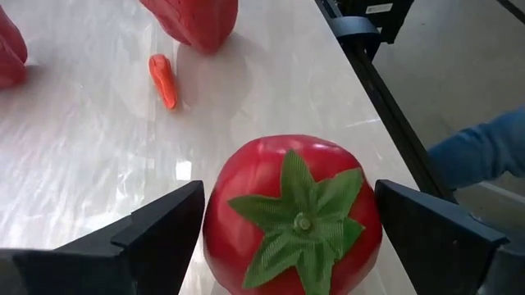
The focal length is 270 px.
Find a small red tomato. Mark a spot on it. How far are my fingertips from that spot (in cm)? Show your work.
Where the fingertips would meet: at (289, 196), depth ≈ 11.0 cm
Small red tomato: at (259, 174), depth ≈ 8.3 cm
Forward = object depth - fingertip depth = 8.3 - 11.0 = -2.7 cm
Right of the fingertips ≈ -1.2 cm
Down from the fingertips ≈ -1.1 cm
Straight-line distance = √(forward² + right² + down²) = √((-2.7)² + (-1.2)² + (-1.1)²) = 3.2 cm
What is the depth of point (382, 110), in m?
0.179
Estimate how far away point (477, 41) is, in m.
1.252
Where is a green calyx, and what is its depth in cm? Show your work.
Pixel: (312, 233)
Edge pixels: (243, 216), (364, 229)
Span in the image = √((364 - 243)² + (229 - 216)²) = 122 px
True span ≈ 3.6 cm
Distance = focal length · true span / span in the image = 270 · 3.6 / 122 = 8.0 cm
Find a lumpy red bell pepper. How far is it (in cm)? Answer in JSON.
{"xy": [198, 20], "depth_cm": 17.1}
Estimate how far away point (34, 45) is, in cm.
22.4
